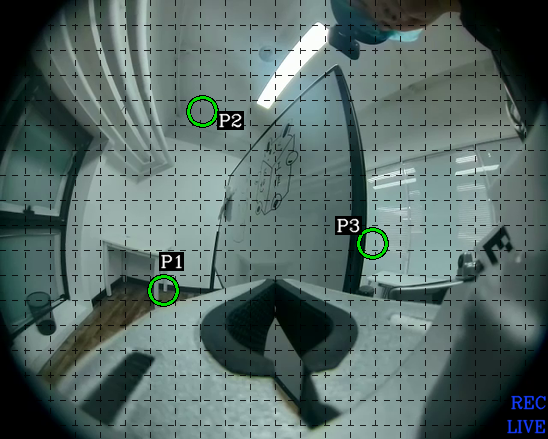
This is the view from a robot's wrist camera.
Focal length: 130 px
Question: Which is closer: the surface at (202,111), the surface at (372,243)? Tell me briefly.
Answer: Looks like the surface at (372,243).

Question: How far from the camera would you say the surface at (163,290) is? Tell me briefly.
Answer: 159 cm from the camera.

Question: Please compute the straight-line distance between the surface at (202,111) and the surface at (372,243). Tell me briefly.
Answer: Around 402 cm.

